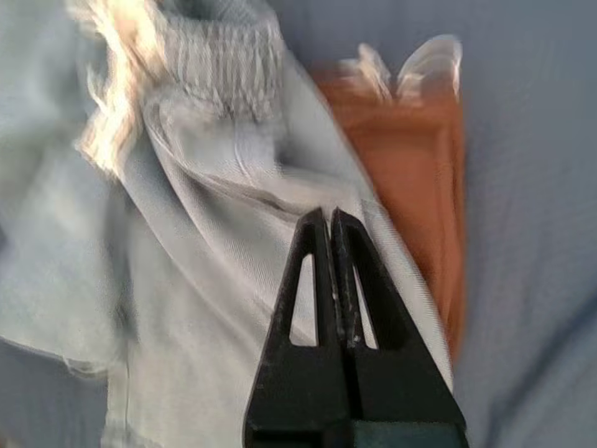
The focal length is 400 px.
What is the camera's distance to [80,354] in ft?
0.952

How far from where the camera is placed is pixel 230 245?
0.756 ft

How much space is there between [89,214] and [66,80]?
0.303 ft

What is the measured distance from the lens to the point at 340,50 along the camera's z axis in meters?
0.263

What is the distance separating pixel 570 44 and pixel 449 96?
0.240 feet

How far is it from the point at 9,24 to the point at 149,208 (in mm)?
161

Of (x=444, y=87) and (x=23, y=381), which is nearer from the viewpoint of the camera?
(x=444, y=87)

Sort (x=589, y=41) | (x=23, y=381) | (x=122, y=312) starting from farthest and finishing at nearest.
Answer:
1. (x=23, y=381)
2. (x=122, y=312)
3. (x=589, y=41)

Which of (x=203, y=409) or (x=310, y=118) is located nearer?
(x=310, y=118)

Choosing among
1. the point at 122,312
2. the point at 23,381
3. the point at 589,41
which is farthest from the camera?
the point at 23,381

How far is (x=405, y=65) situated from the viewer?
248 mm

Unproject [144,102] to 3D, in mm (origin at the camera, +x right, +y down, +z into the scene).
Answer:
(-92, -72, 237)

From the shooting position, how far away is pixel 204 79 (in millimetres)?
210

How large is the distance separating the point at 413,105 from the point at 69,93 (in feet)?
0.751

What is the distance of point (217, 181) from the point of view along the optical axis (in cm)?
21.7

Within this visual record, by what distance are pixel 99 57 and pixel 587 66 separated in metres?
0.286

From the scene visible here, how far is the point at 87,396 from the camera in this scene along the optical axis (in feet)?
1.341

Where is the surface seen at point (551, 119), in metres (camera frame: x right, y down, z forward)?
(0.141, -0.058, 0.222)

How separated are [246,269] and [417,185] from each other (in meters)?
0.105

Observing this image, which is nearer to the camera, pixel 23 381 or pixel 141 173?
pixel 141 173

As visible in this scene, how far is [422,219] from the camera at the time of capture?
0.210 meters

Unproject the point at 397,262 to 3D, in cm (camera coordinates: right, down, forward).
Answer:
(4.9, 1.9, 19.9)

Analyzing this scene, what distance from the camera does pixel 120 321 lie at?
0.958ft
